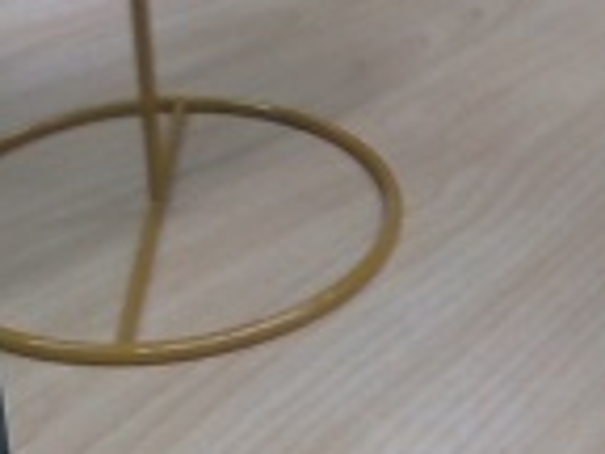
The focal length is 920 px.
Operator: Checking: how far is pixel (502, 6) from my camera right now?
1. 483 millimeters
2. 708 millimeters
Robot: 1
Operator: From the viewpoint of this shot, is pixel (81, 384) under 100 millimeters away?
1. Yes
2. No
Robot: 2
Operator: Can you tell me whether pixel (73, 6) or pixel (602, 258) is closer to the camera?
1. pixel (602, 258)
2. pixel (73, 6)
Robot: 1
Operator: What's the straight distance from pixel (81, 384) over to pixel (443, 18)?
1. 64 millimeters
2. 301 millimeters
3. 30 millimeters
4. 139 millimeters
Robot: 2
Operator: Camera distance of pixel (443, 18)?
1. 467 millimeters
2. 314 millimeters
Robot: 1
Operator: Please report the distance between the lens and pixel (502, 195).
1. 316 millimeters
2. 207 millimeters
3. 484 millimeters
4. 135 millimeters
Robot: 1
